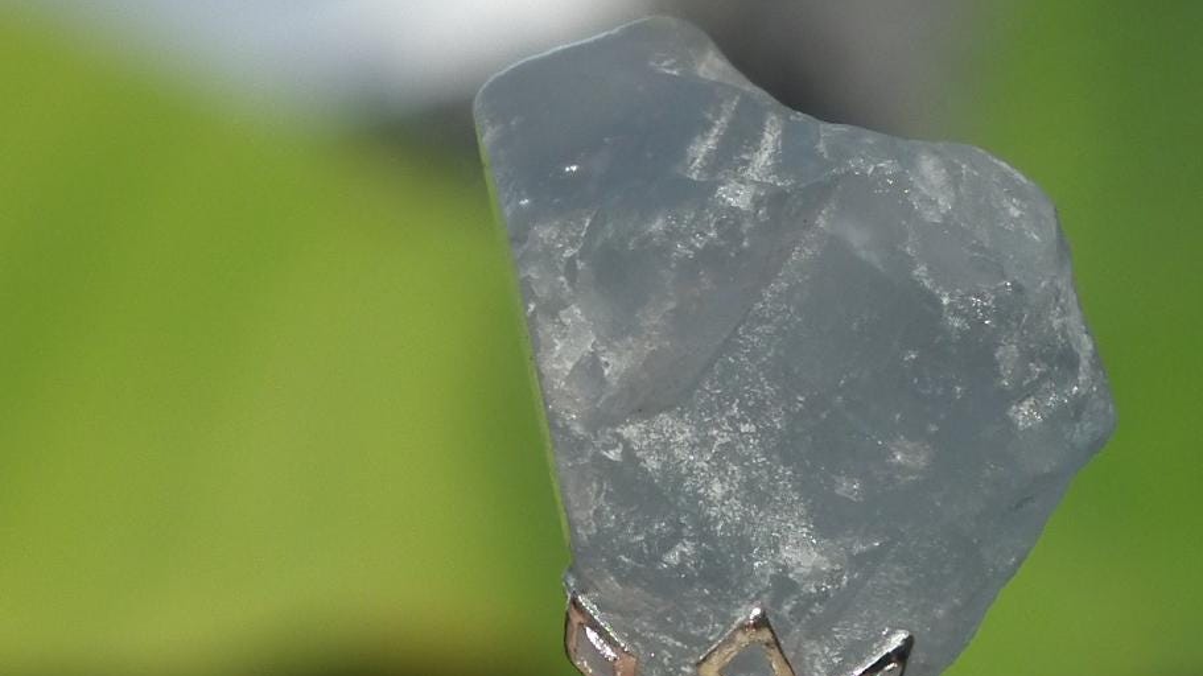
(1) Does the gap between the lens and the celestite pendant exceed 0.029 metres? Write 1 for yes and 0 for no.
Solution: 1
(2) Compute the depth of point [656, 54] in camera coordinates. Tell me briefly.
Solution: Depth: 0.070 metres.
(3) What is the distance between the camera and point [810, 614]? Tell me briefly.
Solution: 0.071 metres or so.
